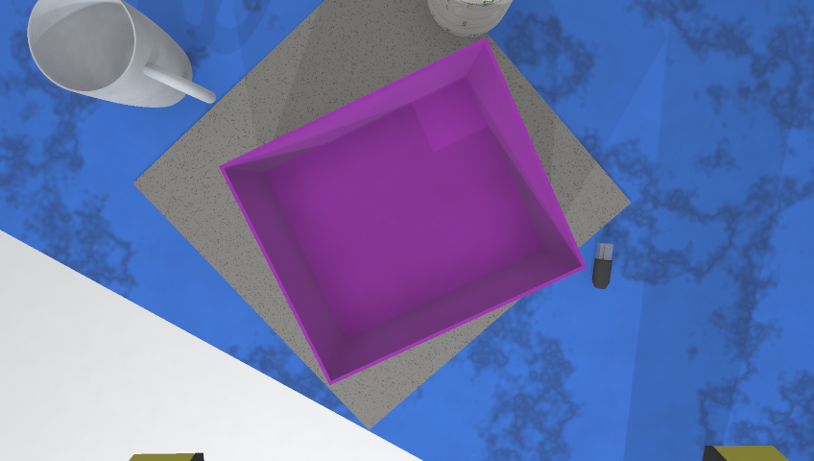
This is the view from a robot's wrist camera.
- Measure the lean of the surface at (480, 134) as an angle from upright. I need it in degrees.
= 90
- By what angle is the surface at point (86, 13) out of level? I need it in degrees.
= 88
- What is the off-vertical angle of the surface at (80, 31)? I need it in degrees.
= 3
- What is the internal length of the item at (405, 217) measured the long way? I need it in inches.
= 8.0
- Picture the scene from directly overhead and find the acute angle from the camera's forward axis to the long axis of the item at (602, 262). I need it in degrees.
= 8
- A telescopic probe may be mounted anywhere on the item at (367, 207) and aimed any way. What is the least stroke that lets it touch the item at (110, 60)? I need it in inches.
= 2.3
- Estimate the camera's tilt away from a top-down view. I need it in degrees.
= 6
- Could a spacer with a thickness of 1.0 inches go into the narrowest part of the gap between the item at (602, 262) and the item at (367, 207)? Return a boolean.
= True
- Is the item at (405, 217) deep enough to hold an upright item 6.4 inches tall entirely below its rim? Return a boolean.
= False
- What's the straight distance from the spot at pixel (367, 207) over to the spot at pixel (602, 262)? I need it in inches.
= 8.7
